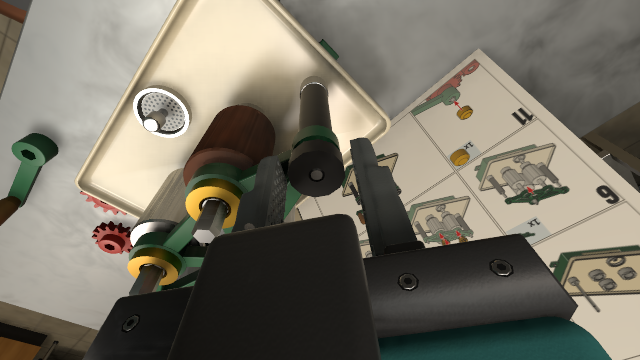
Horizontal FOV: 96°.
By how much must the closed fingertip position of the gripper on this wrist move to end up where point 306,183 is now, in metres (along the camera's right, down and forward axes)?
(-0.005, 0.012, -0.008)

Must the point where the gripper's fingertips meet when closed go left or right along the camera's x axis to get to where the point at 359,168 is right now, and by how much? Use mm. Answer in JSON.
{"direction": "right", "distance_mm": 19}

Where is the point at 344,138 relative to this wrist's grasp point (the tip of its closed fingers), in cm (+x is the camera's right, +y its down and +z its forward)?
(2.5, -3.1, 12.0)

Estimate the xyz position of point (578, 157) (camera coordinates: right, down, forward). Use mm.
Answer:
(209, -18, 232)

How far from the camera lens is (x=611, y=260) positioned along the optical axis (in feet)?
0.690

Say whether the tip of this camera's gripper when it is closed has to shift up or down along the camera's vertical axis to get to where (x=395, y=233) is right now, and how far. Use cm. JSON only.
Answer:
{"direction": "down", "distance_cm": 2.7}

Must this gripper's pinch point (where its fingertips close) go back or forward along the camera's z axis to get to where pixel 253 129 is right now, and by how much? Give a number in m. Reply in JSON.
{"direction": "forward", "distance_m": 0.051}

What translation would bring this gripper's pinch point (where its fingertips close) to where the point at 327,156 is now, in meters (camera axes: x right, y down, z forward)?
(0.005, -0.002, -0.017)

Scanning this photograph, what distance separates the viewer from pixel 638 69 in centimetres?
31.7

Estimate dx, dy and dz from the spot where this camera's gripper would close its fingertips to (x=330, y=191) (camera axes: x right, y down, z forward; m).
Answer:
(0.007, 0.016, -0.004)

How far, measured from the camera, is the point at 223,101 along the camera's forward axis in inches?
10.00

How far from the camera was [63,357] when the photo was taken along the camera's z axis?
2.402 m

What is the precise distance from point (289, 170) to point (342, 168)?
27 mm

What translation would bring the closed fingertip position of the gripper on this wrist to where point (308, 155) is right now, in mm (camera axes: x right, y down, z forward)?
(-4, -2, -18)

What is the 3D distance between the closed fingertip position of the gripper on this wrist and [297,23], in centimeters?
11.8

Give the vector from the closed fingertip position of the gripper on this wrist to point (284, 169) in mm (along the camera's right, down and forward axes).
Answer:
(-19, 4, 8)

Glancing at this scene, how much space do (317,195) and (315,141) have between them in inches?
1.17

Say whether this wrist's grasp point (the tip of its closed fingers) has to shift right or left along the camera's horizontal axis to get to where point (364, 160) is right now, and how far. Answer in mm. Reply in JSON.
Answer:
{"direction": "right", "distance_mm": 22}

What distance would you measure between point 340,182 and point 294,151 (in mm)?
29

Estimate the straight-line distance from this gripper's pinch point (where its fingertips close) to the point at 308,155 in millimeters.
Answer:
19
